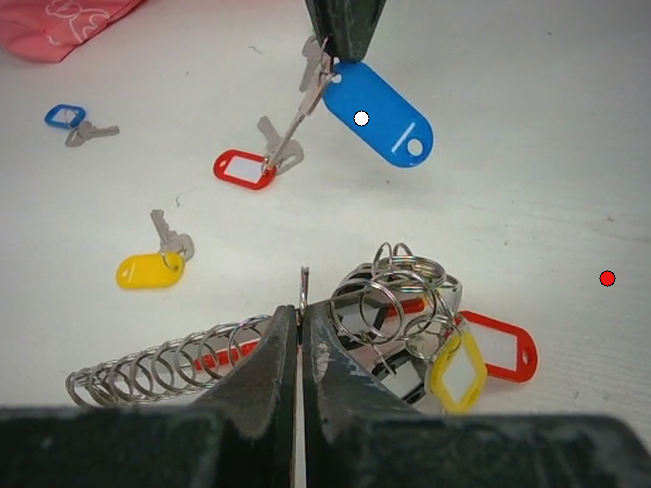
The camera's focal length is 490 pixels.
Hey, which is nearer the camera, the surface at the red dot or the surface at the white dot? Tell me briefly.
The surface at the white dot is in front.
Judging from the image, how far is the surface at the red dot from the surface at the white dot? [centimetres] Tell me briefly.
My estimate is 12.6 centimetres.
